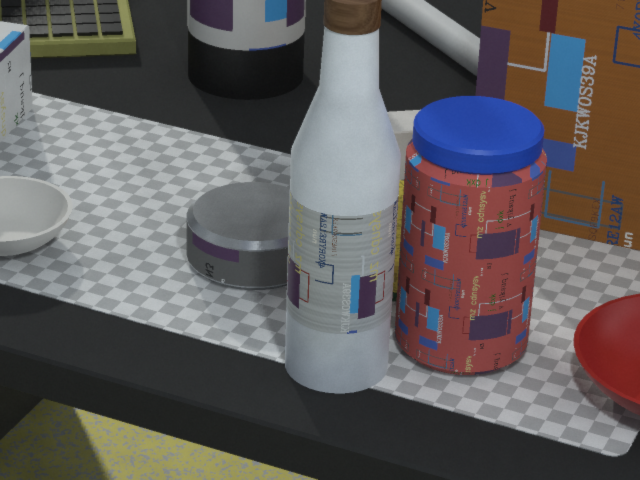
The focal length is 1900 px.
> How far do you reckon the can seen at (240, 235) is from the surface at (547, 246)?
20.9 cm.
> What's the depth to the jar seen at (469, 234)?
104.8 cm.
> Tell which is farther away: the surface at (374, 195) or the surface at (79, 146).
The surface at (79, 146).
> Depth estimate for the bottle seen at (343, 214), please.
102.2 cm.
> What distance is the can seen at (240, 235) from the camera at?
116.3 cm.
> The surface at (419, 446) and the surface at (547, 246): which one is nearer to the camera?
The surface at (419, 446).
